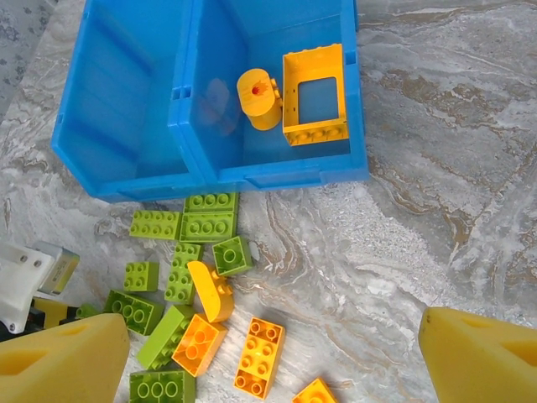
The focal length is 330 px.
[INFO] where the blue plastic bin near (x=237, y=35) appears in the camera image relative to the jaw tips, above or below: above
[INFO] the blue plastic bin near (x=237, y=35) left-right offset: left 38 mm
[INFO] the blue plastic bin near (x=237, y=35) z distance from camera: 396 mm
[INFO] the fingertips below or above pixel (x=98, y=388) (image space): above
